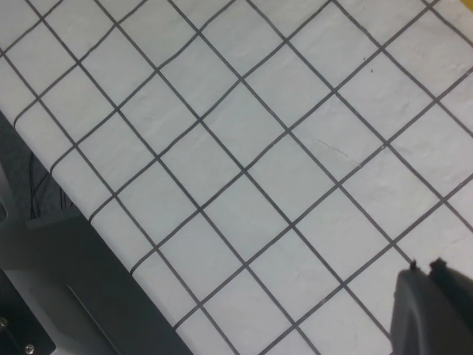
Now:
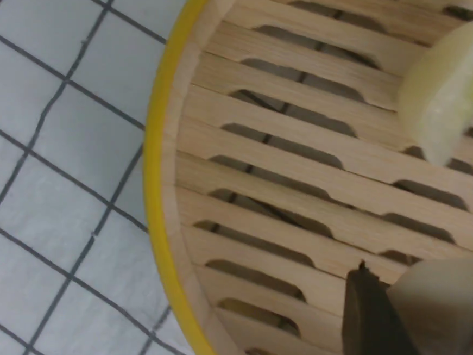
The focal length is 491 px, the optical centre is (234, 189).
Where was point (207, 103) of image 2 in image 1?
out of view
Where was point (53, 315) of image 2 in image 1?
out of view
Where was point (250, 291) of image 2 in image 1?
out of view
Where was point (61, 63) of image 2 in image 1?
out of view
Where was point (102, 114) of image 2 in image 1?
out of view
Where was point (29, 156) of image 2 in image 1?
out of view
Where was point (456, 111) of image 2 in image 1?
out of view
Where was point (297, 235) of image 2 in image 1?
out of view
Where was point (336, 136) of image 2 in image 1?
out of view
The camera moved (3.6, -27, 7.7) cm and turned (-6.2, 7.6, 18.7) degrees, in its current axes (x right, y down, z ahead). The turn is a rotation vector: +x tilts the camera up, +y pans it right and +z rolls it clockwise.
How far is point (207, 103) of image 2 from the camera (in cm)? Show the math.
Same point in image 1: out of view, so can't triangulate
Depth: about 20.3 cm
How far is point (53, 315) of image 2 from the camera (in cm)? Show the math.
Same point in image 1: out of view, so can't triangulate
Depth: about 23.8 cm
